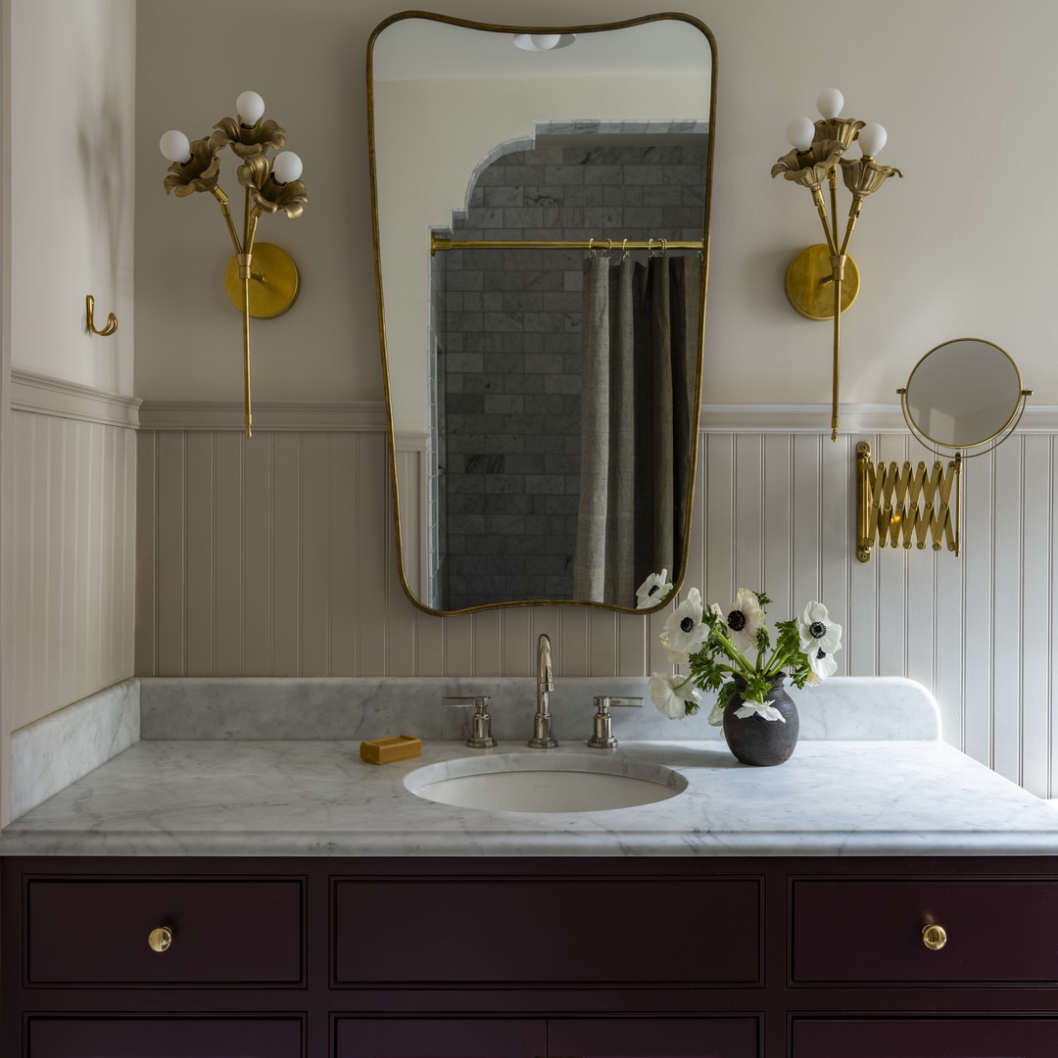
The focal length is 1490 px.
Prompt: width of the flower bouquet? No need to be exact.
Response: In reality, the flower bouquet is 0.3 meters wide.

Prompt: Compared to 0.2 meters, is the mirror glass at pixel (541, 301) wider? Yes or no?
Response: yes

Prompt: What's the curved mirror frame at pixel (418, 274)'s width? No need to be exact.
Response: The span of the curved mirror frame at pixel (418, 274) from edge to edge is 0.5 meters.

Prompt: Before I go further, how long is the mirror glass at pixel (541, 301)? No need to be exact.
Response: The object referred to as the mirror glass at pixel (541, 301) is roughly 0.9 meters long.

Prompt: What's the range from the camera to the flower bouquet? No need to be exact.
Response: Measured from the camera, the flower bouquet is 2.3 meters away.

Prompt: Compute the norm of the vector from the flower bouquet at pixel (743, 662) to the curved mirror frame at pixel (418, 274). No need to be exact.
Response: The straight-line distance between the flower bouquet at pixel (743, 662) and the curved mirror frame at pixel (418, 274) is 0.8 meters.

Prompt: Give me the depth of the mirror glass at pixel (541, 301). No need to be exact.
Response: Measured from the camera, the mirror glass at pixel (541, 301) is 2.5 meters away.

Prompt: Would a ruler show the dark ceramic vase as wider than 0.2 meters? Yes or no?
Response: no

